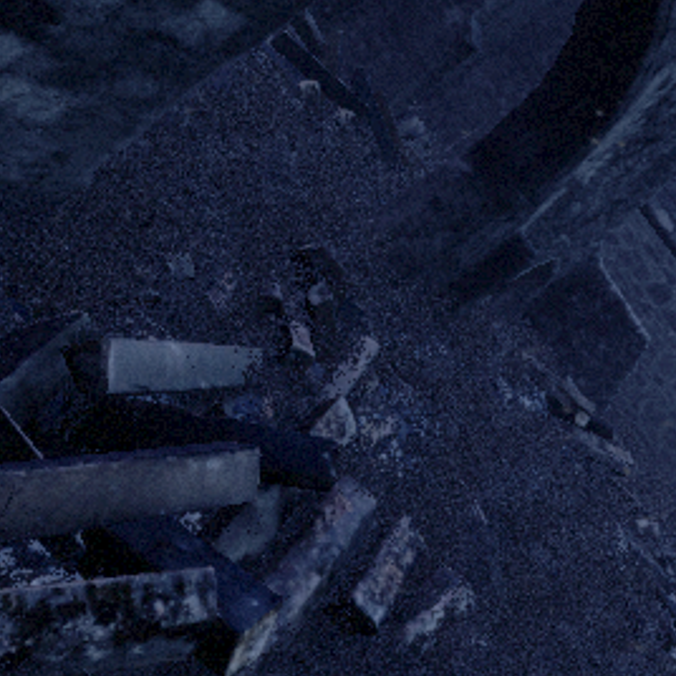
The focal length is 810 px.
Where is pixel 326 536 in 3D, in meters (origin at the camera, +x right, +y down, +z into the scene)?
(-0.01, 0.87, 4.15)

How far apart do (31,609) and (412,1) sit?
10.2m

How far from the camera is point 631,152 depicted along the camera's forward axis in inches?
308

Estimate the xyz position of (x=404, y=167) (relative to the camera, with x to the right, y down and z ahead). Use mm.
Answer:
(937, -2381, 11073)

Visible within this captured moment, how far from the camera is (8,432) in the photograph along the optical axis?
3.38m

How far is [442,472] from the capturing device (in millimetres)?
6212

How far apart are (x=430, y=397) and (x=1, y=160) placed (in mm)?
4475

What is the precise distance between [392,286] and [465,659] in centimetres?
371

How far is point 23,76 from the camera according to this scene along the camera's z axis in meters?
3.23

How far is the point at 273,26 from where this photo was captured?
11.7 feet

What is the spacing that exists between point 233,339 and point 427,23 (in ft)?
25.6

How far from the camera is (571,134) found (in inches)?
279

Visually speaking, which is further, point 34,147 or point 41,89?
point 34,147

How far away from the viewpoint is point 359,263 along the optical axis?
7.74 metres

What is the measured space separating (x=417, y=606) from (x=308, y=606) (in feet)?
2.91

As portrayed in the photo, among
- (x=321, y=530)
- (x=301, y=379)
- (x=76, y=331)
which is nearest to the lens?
(x=76, y=331)

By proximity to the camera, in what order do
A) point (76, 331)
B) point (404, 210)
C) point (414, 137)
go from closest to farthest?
point (76, 331)
point (404, 210)
point (414, 137)

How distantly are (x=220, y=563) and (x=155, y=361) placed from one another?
91 cm

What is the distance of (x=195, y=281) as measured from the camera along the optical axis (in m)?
4.89

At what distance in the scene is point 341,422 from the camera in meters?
4.69

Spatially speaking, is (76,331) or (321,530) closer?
(76,331)

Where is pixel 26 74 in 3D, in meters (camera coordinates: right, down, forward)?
(-1.18, -1.03, 3.22)

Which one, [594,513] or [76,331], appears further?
[594,513]
